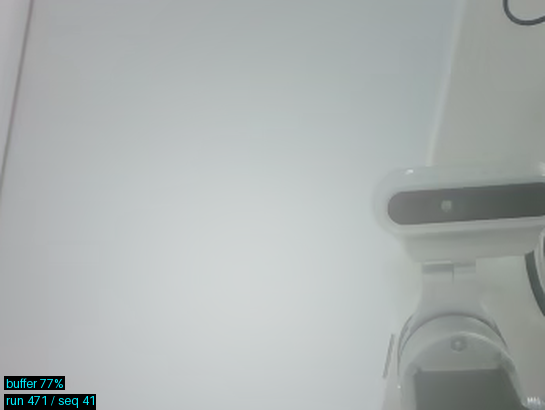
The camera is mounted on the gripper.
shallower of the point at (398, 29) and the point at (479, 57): The point at (398, 29).
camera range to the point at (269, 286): 86.7 cm.
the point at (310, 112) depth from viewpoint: 85.3 cm.
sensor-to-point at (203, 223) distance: 87.2 cm.
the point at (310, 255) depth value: 86.0 cm.
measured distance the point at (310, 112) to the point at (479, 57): 107.7 cm.
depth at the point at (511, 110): 182.3 cm.
